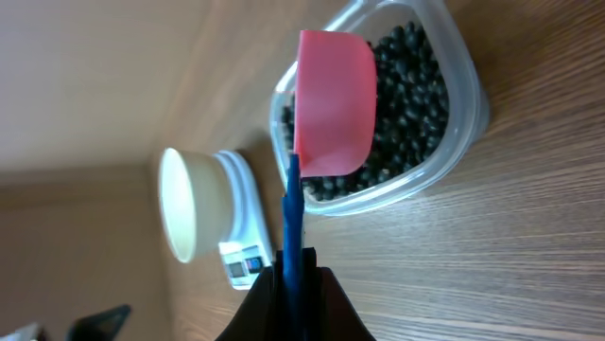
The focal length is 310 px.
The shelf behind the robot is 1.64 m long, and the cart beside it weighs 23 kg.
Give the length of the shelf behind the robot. The shelf behind the robot is 1.64 m long.
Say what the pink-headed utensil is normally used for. It is normally used for stirring, scooping or scraping food.
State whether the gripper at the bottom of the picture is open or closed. The gripper is closed around a blue handle.
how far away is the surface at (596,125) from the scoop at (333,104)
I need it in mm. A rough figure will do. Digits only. 141
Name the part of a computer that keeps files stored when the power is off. The hard drive or SSD
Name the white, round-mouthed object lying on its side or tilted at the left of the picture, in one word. Cup
